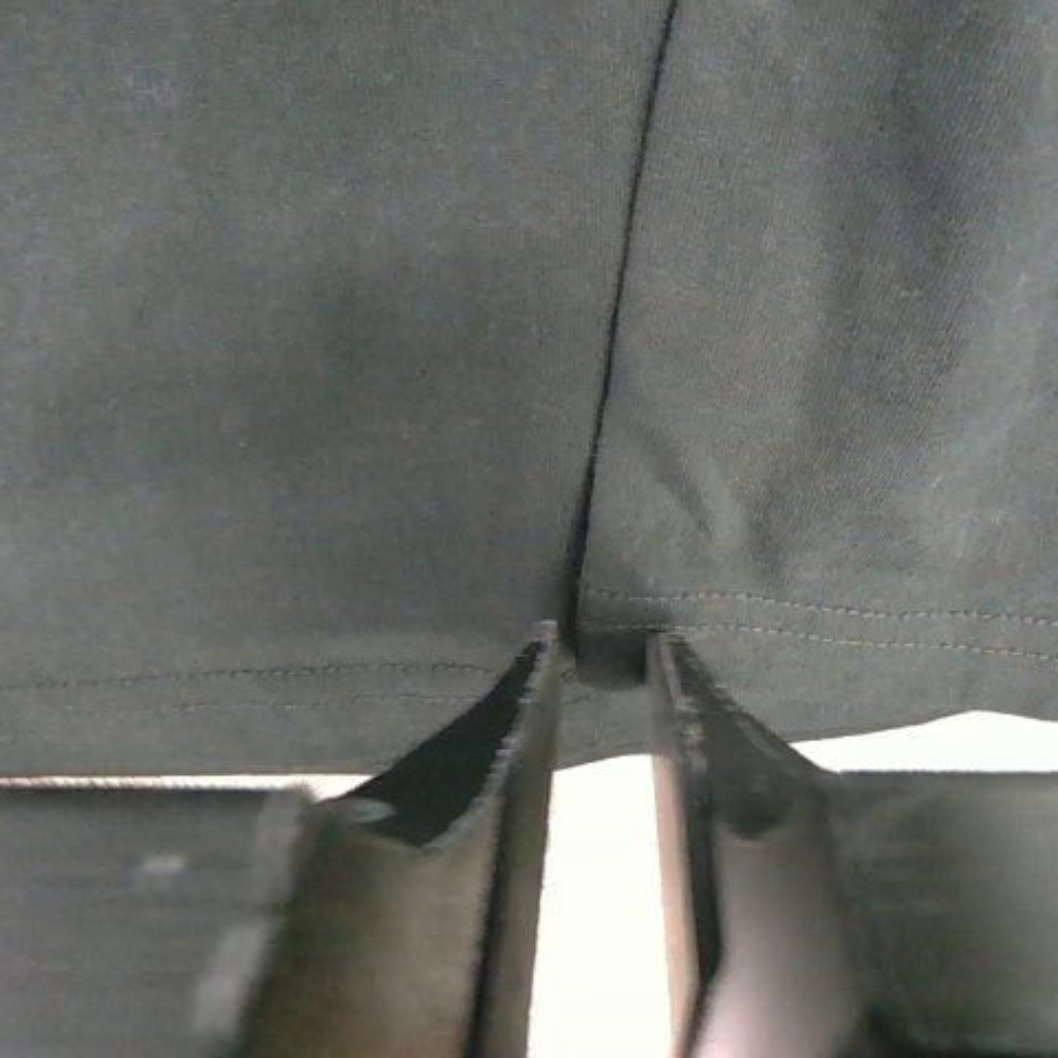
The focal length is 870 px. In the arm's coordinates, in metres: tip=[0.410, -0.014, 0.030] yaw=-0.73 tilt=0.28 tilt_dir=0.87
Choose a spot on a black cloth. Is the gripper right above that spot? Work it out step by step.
Black cloth: pixel (871, 347)
Going straight down, the gripper lands at: (611, 620)
Error right in the image ≈ 0.040 m
Error up in the image ≈ 0.049 m
Image right, in the arm's axes = (cos(yaw), sin(yaw)) = (cos(-0.73), sin(-0.73)) = (0.745, -0.667)
Image up, in the arm's axes = (-sin(yaw), cos(yaw)) = (0.667, 0.745)
Move = error right · image right + error up · image up = 0.040 · (0.745, -0.667) + 0.049 · (0.667, 0.745) = (0.062, 0.010) m
New position = tip + move = (0.410, -0.014) + (0.062, 0.010) = (0.472, -0.004) m
Distance to move = √(0.062² + 0.010²) = 0.063 m
Lined up (within 0.02 m)? 0.063 ≥ 0.02, so no
